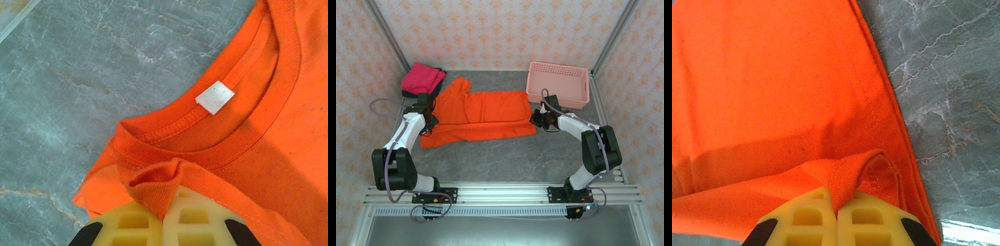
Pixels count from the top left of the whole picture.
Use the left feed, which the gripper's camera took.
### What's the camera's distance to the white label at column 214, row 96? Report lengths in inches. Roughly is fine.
7 in

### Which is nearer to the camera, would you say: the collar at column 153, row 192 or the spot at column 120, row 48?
the collar at column 153, row 192

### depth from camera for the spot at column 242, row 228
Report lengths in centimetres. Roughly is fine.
6 cm

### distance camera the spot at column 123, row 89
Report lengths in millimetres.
193 mm

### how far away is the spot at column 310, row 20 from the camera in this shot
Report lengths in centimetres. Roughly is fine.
18 cm

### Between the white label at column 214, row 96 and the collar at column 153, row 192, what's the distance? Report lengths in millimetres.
125 mm

